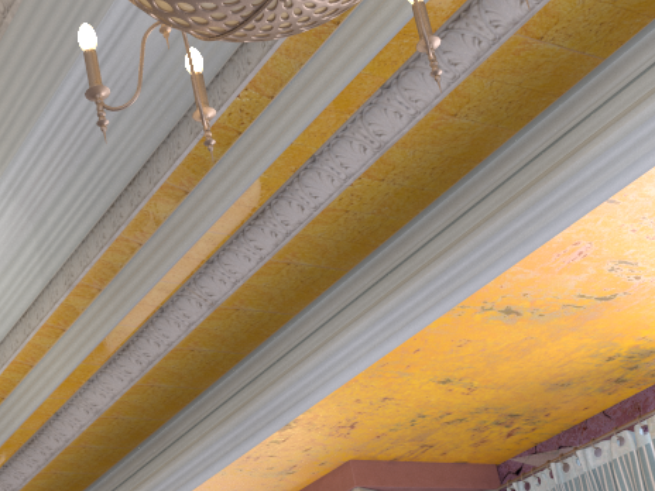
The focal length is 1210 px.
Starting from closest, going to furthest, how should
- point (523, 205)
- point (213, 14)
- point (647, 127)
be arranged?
1. point (213, 14)
2. point (647, 127)
3. point (523, 205)

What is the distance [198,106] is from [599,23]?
6.78 ft

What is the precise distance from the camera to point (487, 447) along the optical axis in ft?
21.8

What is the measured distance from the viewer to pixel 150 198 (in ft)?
17.5

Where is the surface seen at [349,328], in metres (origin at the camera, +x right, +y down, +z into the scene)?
(0.09, 0.35, 5.21)

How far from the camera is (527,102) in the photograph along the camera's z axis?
4765mm

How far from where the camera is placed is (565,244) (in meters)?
4.58

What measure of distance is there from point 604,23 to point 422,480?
2.92 metres

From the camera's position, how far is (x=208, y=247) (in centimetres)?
539

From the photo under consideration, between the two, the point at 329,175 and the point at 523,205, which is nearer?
the point at 523,205

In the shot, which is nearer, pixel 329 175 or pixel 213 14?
pixel 213 14

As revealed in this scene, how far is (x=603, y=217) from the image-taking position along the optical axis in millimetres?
4454

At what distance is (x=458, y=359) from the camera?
211 inches

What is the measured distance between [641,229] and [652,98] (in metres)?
0.63

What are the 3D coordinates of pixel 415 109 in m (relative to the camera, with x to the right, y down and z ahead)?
(0.31, -0.47, 4.67)

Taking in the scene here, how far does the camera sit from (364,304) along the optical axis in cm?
532

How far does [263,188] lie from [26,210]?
1.39m

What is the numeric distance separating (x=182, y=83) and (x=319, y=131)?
65 centimetres

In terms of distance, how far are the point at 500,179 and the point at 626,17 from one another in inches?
30.3

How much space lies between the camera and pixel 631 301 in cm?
519

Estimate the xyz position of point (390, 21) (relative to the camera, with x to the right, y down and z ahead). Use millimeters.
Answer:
(199, -728, 4397)

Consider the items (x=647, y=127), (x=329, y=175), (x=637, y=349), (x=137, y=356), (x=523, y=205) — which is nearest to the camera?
(x=647, y=127)

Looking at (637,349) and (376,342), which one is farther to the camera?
(637,349)
